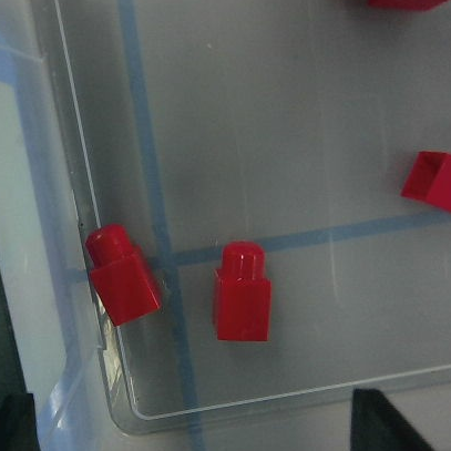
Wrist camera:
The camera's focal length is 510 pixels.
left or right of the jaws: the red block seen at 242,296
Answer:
Right
